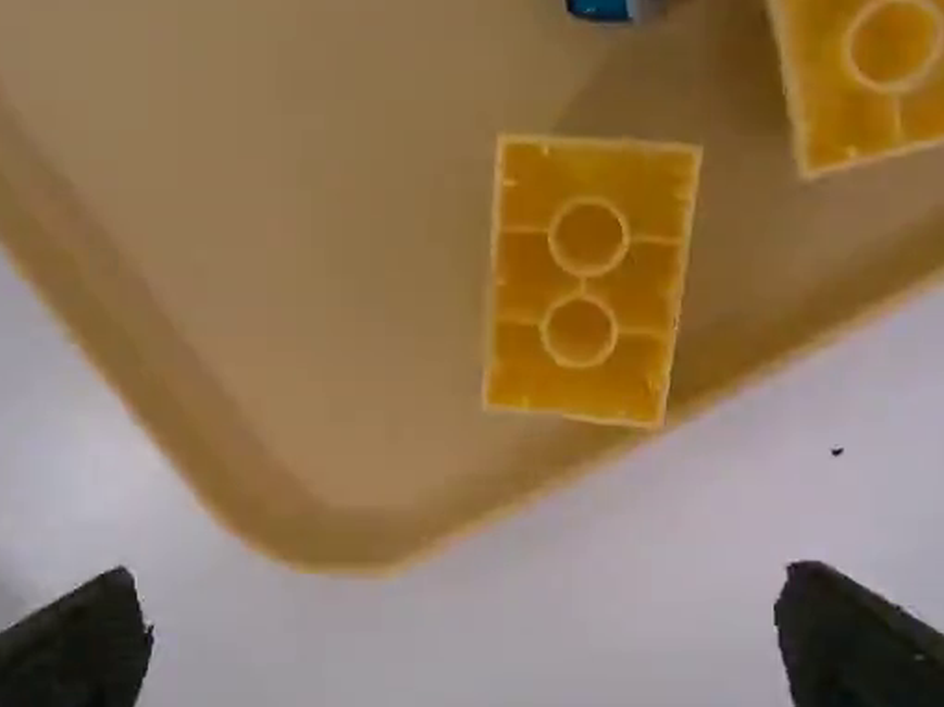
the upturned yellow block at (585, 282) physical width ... 33 millimetres
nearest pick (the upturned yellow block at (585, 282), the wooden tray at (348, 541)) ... the upturned yellow block
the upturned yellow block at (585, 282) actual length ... 48 millimetres
